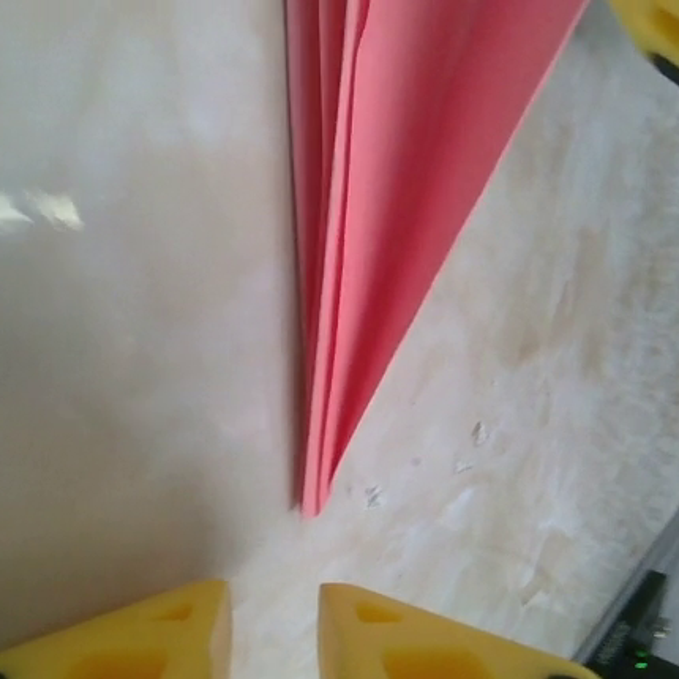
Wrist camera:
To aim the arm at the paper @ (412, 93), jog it 2 cm right and 7 cm up.
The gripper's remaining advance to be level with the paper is 4 cm.
